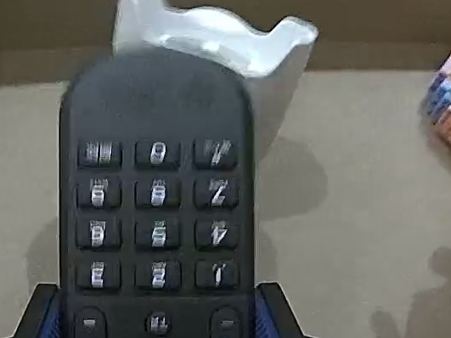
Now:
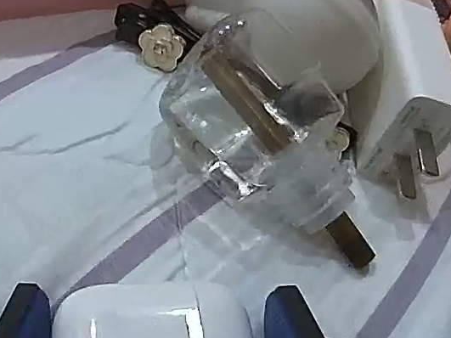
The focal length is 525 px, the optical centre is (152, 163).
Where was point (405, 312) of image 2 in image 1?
out of view
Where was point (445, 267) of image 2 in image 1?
out of view
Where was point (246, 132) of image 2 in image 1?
out of view
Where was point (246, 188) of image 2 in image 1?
out of view
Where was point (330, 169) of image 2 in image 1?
out of view
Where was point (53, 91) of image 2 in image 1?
out of view
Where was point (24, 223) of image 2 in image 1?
out of view
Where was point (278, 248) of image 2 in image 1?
out of view
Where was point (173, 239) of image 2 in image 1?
out of view
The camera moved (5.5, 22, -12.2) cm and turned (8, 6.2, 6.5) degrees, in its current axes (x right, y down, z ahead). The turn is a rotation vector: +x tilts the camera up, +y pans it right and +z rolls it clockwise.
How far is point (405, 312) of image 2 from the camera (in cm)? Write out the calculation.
In image 1: out of view, so can't triangulate
Depth by eye ≈ 12.2 cm
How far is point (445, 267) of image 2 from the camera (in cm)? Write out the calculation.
In image 1: out of view, so can't triangulate
Depth by eye ≈ 13.2 cm
